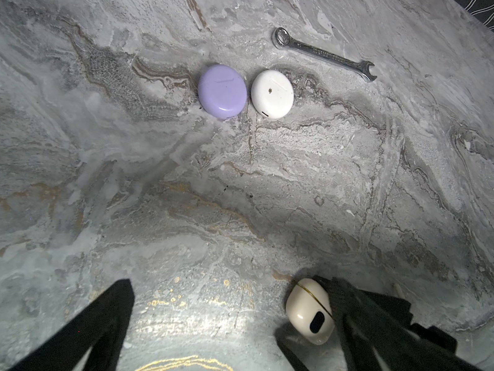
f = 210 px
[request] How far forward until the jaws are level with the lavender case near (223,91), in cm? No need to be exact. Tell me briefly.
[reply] 15cm in the pointing direction.
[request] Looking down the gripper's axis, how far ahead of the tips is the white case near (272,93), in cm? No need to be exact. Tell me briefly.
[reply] 17cm in the pointing direction.
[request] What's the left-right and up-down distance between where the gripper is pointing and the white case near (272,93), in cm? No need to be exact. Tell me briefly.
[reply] Move 4cm to the right and 6cm up to align with the white case near (272,93).
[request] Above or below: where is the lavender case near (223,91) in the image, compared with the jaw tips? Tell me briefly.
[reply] In the image, the lavender case near (223,91) is above the jaw tips.
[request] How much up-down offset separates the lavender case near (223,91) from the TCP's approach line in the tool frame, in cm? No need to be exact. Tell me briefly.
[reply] Nudge it 6cm up.
